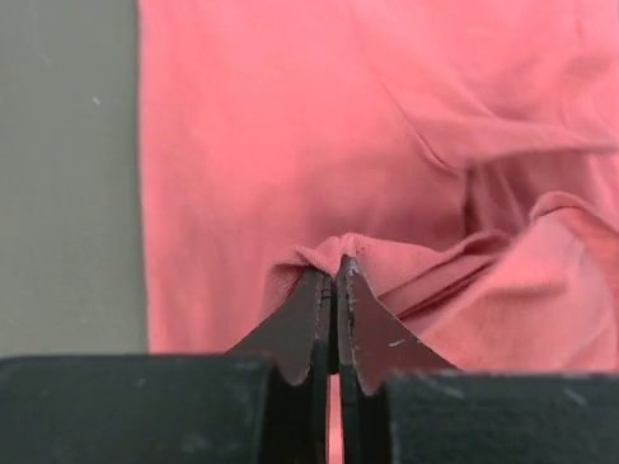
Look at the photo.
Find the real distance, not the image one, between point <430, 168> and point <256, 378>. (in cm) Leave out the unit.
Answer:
18.6
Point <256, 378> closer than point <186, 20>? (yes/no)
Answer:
yes
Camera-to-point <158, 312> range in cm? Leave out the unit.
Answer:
19.4
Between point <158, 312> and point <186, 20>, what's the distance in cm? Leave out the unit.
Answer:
11.5
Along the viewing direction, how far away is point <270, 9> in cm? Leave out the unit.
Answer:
20.2
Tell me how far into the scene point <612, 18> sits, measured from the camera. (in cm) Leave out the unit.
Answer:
24.0
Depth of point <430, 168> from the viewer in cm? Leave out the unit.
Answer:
20.9
